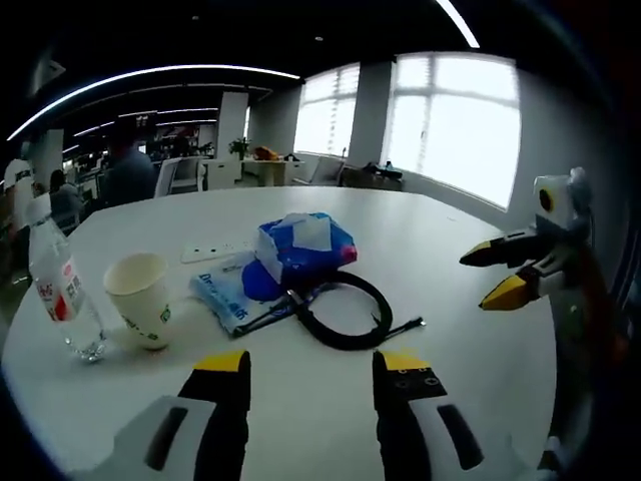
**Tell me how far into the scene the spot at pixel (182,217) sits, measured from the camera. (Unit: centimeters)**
Approx. 50.1 cm.

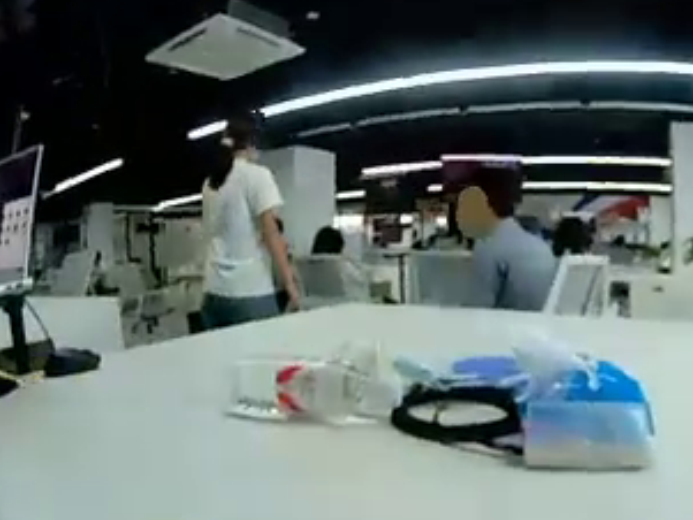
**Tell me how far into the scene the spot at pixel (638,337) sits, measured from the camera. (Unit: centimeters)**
Approx. 79.3 cm.

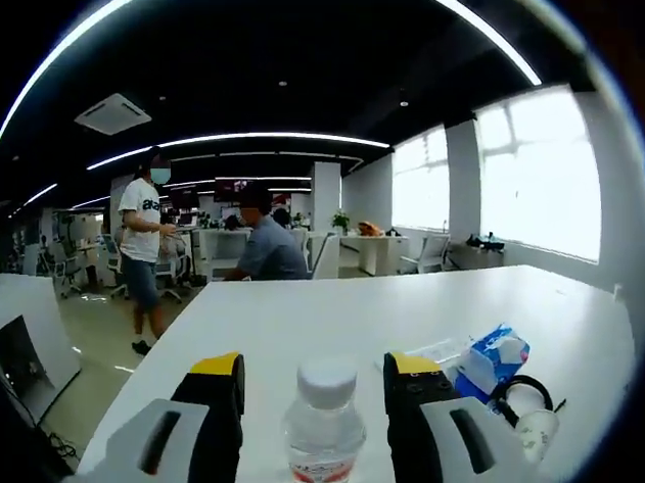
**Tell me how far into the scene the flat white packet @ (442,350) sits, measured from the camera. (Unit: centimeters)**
Approx. 36.1 cm.

